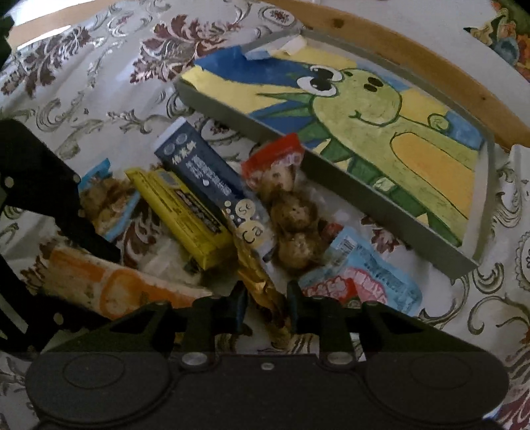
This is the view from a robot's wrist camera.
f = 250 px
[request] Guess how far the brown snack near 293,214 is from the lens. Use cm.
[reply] 17.6 centimetres
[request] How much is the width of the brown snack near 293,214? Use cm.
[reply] 3.5 centimetres
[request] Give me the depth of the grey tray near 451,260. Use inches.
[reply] 6.1 inches
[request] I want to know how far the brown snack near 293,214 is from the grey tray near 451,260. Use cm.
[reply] 13.2 centimetres
